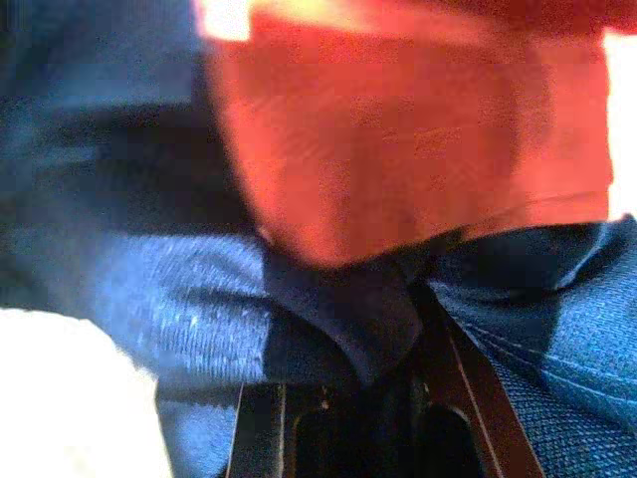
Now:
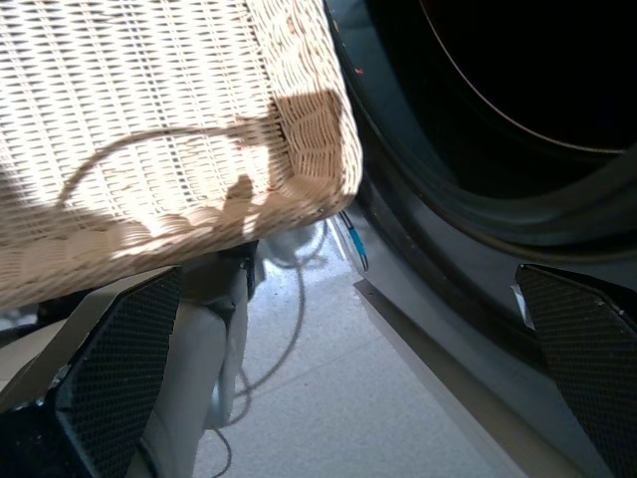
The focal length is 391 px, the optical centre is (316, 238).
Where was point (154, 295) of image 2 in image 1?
on the gripper
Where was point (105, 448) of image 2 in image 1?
on the gripper
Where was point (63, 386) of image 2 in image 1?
on the gripper
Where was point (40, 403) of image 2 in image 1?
on the gripper
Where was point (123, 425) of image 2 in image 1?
on the gripper
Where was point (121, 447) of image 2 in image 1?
on the gripper
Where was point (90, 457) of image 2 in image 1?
on the gripper
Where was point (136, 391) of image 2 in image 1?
on the gripper
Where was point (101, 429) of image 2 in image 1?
on the gripper
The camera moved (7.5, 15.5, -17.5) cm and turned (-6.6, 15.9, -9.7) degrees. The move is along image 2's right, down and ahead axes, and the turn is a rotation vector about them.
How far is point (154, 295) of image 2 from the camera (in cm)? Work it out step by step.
Same point in image 1: it moves with the camera, so can't triangulate
Estimated depth ≈ 8.6 cm
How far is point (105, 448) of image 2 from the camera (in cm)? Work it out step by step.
Same point in image 1: it moves with the camera, so can't triangulate
Estimated depth ≈ 6.7 cm
